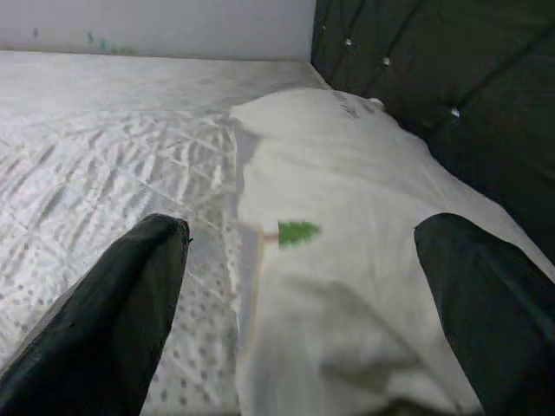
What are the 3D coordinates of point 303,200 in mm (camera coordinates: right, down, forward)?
(27, -5, 387)

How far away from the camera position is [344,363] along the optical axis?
0.313m

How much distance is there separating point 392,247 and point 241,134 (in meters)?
0.347

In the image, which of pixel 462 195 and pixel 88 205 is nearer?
pixel 462 195

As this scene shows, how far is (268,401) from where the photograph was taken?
1.035 feet

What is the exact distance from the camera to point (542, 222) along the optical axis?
0.423m

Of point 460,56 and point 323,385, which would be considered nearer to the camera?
point 323,385

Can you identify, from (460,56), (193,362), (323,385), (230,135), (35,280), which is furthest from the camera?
(230,135)

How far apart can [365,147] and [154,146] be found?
0.495m

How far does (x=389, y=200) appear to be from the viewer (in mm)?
368

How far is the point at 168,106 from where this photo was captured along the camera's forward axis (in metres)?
0.948

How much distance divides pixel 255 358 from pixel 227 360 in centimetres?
7.9

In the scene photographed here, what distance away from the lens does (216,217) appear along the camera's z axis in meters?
0.581

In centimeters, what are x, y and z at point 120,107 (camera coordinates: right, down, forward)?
(-41.4, -25.5, 92.0)

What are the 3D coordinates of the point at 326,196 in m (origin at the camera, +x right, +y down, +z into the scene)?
(0.051, -0.009, 0.382)

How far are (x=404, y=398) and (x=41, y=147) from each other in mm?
782

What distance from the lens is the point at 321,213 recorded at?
0.365 m

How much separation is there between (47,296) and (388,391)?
1.320 feet

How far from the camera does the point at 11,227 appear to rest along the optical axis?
20.61 inches

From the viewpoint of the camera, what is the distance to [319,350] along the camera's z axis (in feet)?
1.021

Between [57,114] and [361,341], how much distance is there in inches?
35.19

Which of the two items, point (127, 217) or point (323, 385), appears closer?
point (323, 385)

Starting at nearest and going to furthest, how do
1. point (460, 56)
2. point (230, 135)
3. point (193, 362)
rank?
point (193, 362), point (460, 56), point (230, 135)
